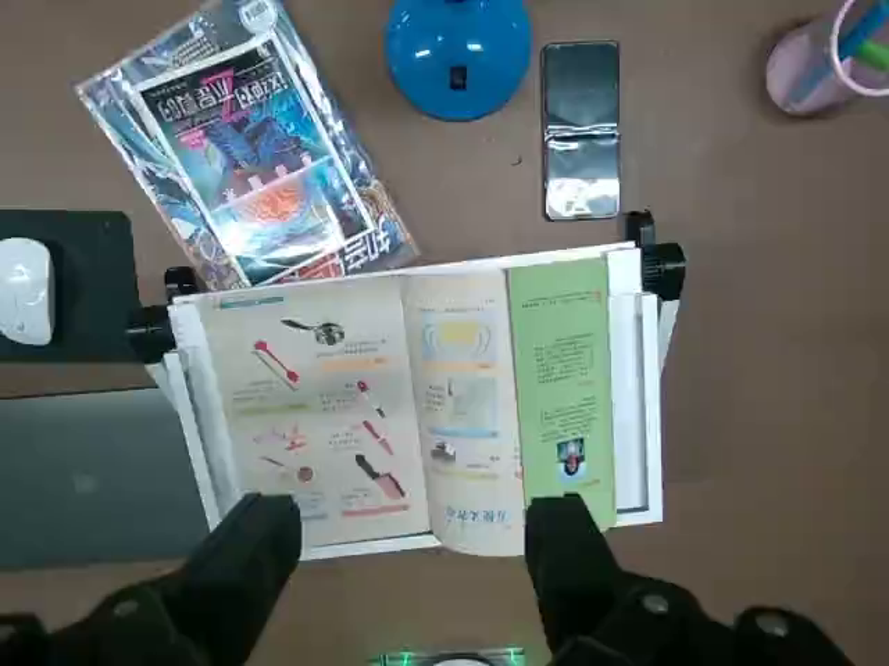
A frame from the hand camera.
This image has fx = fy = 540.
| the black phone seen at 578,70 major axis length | 16.6 centimetres |
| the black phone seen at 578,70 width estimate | 7.6 centimetres |
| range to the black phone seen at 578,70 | 51.7 centimetres |
